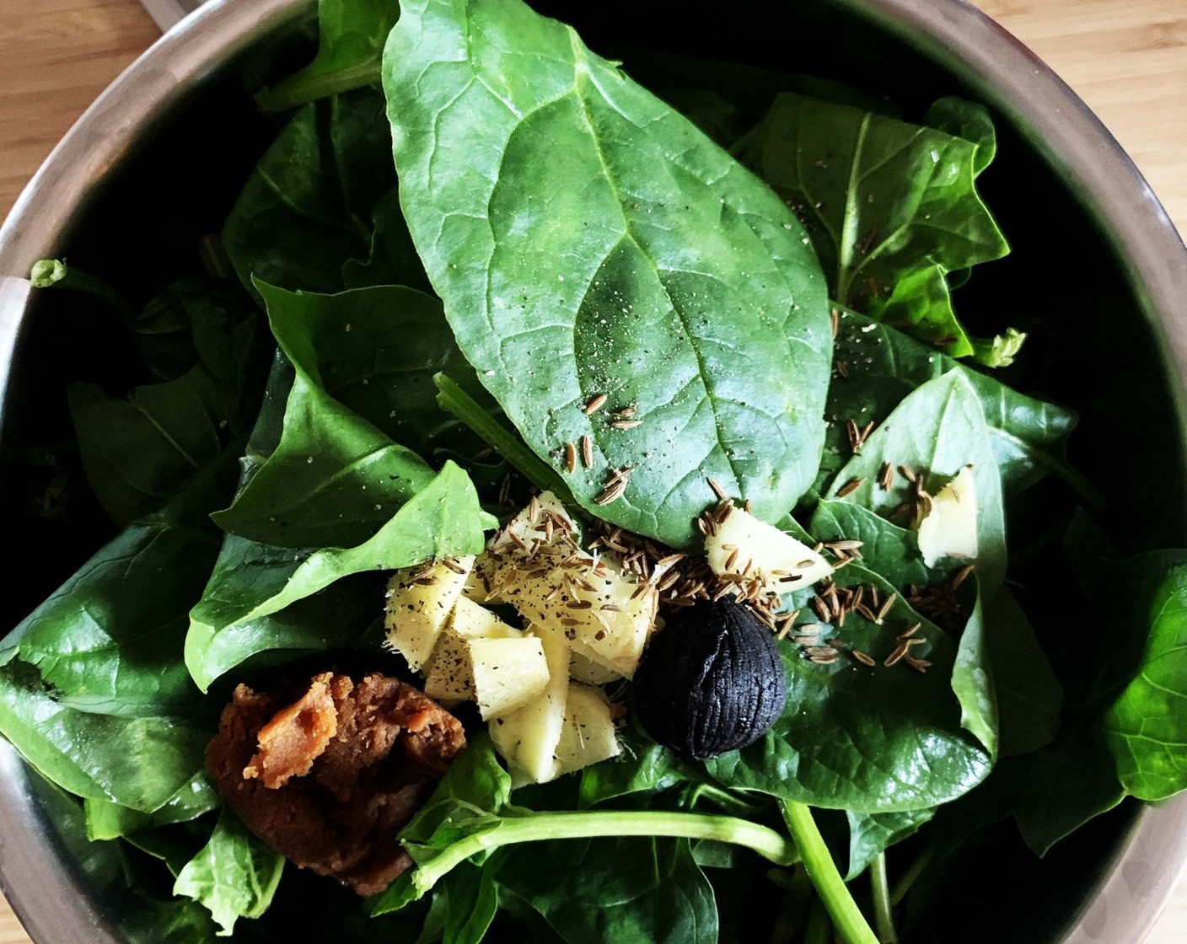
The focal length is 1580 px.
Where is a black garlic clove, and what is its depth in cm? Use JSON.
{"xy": [710, 680], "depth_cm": 21.5}
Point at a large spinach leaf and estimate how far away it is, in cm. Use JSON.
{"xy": [866, 723], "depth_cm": 22.8}
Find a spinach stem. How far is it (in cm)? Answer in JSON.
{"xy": [608, 828], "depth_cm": 22.4}
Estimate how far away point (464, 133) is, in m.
0.202
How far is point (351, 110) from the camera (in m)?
0.239
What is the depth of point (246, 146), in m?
0.244
